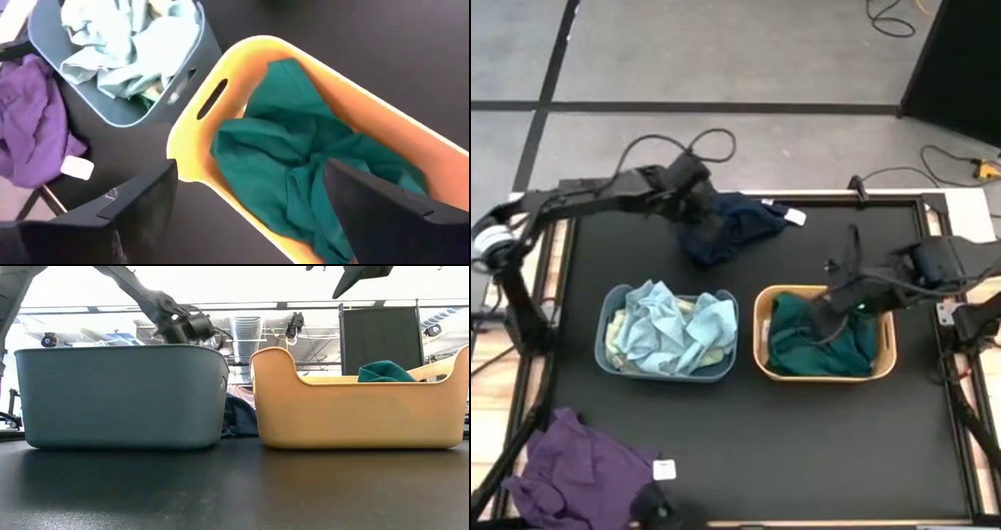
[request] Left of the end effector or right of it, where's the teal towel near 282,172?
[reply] right
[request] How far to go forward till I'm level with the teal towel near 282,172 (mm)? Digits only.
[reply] 162
